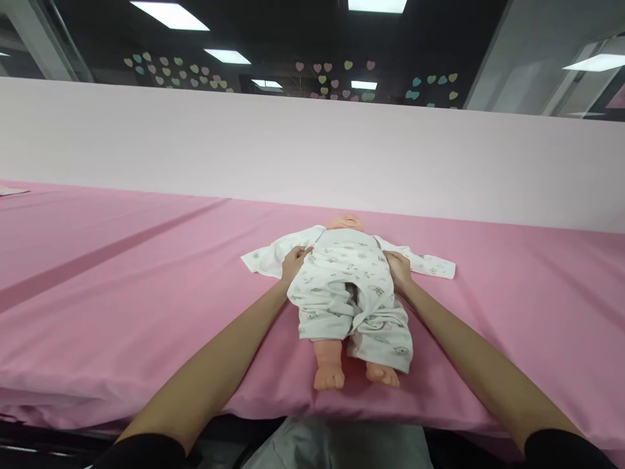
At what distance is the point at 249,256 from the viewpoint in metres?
0.481

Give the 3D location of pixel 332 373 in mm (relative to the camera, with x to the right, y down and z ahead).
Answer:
(22, 203, 223)

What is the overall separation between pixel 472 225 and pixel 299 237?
2.271 feet

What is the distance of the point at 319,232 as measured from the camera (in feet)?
1.621

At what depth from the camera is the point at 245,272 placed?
465mm

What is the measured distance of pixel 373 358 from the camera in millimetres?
241

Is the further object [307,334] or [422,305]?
[422,305]

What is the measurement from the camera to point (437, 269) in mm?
459

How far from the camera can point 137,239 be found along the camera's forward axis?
0.558 meters

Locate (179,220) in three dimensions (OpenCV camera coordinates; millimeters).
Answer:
(-393, -54, 659)

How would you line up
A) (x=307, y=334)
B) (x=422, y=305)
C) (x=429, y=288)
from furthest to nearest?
(x=429, y=288), (x=422, y=305), (x=307, y=334)

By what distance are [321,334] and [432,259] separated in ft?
1.222

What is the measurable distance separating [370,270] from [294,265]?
0.466 feet

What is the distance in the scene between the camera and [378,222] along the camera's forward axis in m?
0.724

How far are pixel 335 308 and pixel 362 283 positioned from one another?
0.075 m

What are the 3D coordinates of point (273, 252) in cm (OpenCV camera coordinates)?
(-8.8, 5.4, 47.9)

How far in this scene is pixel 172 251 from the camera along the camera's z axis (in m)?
0.519

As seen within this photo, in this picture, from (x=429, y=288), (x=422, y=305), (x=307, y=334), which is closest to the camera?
(x=307, y=334)

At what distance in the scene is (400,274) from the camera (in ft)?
1.222

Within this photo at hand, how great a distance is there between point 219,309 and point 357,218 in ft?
1.311

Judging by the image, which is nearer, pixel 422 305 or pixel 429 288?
pixel 422 305

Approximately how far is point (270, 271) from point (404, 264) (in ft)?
0.945
